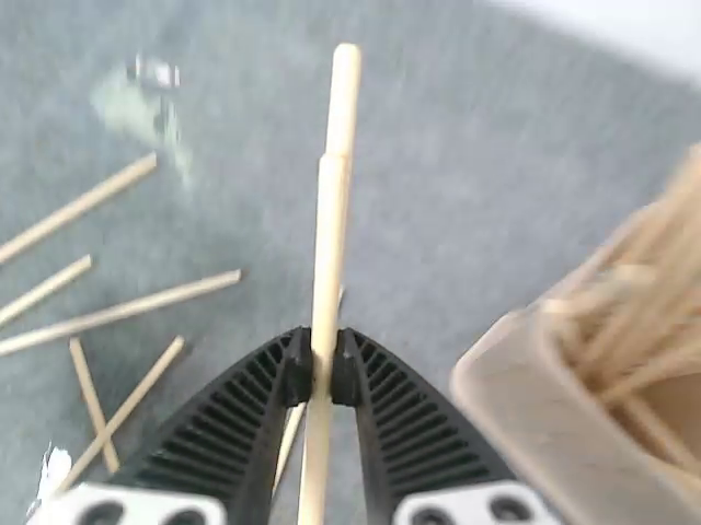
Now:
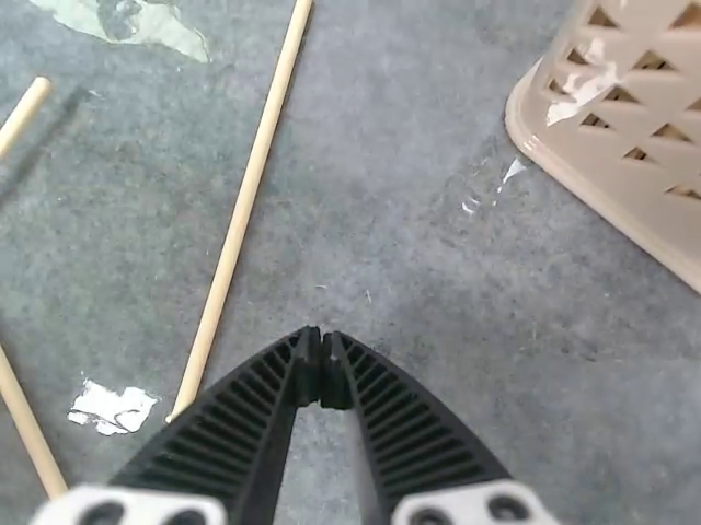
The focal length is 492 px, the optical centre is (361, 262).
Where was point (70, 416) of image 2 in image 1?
out of view
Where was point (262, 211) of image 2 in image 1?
[304, 426]
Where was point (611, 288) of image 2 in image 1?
hidden
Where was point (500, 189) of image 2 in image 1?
hidden
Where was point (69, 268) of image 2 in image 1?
hidden
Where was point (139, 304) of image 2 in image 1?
hidden
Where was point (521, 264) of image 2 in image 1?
hidden
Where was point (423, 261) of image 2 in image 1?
hidden
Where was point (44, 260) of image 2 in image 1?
hidden
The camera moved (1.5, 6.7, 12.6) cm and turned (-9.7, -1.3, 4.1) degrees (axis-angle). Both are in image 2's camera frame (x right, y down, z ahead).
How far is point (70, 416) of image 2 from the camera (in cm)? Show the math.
Same point in image 1: out of view, so can't triangulate
Depth ≈ 17.2 cm
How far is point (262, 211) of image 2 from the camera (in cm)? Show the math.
Same point in image 1: (304, 426)
Lens distortion: small
Corrected for the turn = (304, 426) rotated by (9.7, 1.3, -4.1) degrees = (326, 340)
Parallax in y = 340 - 211 = 129 px
Pixels from centre = 340 - 262 = 78 px
Depth = (focal length · move down - pixels from centre · move ahead) / parallax = (492 · 6.7 - 78 · 12.6) / 129 = (3296.4 - 982.8) / 129 = 2313.6 / 129 = 17.9 cm
